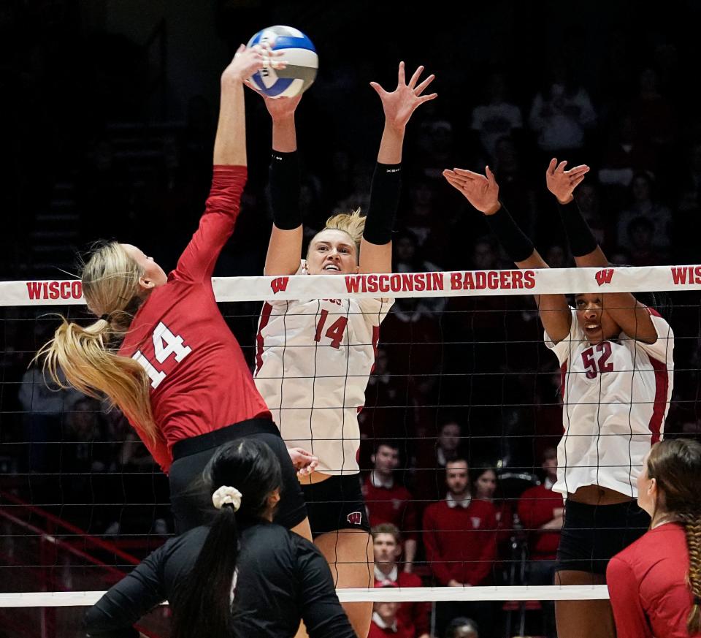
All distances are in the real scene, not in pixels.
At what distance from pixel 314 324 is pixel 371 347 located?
29cm

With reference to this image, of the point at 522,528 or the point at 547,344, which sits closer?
the point at 547,344

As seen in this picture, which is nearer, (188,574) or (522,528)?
(188,574)

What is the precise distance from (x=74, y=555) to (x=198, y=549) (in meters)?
9.99

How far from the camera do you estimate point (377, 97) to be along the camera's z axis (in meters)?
20.6

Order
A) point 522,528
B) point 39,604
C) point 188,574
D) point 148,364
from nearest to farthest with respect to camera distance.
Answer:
1. point 188,574
2. point 148,364
3. point 39,604
4. point 522,528

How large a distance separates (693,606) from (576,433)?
3.85 m

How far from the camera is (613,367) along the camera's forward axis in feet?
31.8

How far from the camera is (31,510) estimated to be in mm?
16297

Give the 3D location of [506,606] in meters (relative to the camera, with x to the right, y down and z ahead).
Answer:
(1.07, 1.97, 15.06)

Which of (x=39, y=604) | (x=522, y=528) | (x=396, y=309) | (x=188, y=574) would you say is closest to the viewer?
(x=188, y=574)

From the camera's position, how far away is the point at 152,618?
14.6 metres

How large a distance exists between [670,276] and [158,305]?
2.54m

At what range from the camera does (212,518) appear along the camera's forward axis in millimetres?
5965

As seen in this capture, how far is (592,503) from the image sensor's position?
377 inches

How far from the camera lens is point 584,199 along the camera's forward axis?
19.1m

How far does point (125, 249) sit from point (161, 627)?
23.6ft

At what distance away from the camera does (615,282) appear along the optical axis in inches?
366

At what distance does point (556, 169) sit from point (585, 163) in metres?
9.67

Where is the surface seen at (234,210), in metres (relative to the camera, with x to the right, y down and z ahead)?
(-0.42, -0.39, 7.88)

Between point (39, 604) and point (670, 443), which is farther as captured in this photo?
point (39, 604)

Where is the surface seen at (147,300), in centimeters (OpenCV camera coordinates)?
(-73, -7, 786)

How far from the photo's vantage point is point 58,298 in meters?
9.72
